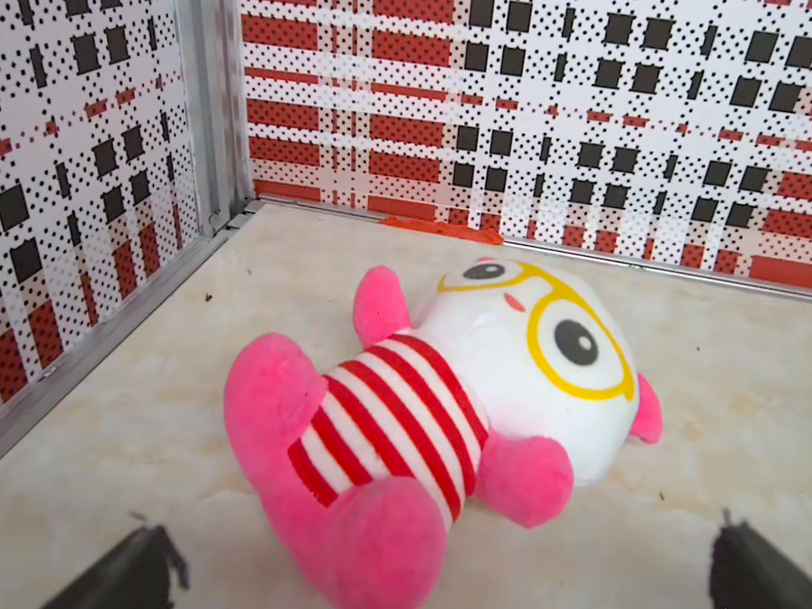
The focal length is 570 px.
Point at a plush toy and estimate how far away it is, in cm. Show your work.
Position in the image: (493, 402)
Endpoints: (271, 521), (594, 298)
Span in pixels = √((594 - 271)² + (521 - 298)²) = 393 px
Physical span ≈ 16.8 cm
Depth = focal length · physical span / span in pixels = 570 · 16.8 / 393 = 24.4 cm
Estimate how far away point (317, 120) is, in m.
0.522
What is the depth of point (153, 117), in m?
0.450
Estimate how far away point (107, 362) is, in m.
0.325
